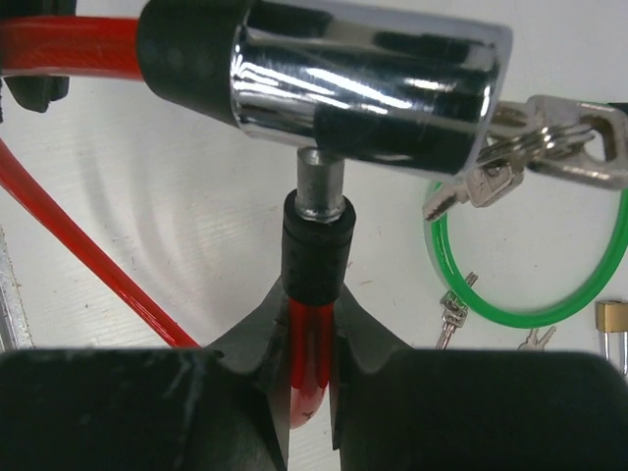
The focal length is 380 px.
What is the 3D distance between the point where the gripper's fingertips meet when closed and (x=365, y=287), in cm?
16.5

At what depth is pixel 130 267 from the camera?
0.28m

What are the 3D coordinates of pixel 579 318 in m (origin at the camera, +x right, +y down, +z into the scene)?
(0.238, 0.072, 0.341)

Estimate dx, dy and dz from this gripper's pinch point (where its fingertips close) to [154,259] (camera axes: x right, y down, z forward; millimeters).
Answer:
(-117, -2, 132)

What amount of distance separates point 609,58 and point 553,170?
1.282 ft

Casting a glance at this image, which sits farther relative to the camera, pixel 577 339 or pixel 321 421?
pixel 577 339

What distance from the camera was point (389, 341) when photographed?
8.3 centimetres

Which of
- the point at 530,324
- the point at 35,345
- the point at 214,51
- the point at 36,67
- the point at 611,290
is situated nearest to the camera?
the point at 214,51

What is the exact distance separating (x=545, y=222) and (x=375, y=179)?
16.1 cm

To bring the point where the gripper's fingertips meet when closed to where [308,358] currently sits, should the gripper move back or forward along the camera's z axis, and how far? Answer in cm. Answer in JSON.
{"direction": "back", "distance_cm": 3.7}

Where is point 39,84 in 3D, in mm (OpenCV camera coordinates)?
(-78, -43, 107)

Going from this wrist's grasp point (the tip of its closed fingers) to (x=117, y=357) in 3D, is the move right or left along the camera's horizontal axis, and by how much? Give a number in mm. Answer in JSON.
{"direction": "left", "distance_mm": 17}

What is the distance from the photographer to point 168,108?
0.936ft

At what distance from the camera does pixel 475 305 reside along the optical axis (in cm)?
30.9

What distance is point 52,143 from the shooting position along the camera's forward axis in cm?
27.1

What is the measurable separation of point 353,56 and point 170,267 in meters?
0.26

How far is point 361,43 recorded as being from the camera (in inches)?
2.40

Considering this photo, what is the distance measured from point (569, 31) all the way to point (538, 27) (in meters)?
0.03

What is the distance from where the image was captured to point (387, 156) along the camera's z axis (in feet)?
0.22

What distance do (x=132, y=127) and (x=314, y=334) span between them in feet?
0.80

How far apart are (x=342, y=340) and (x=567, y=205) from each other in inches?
13.52

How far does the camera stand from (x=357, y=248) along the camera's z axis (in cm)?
30.7

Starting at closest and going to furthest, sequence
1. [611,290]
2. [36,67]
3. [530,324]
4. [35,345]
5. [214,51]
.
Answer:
[214,51] → [36,67] → [35,345] → [530,324] → [611,290]

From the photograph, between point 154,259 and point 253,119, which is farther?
point 154,259

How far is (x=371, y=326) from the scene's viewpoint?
93 mm

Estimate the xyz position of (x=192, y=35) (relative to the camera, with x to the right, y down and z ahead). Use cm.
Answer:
(-2.1, -3.5, 6.5)

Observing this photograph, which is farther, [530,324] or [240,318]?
[530,324]
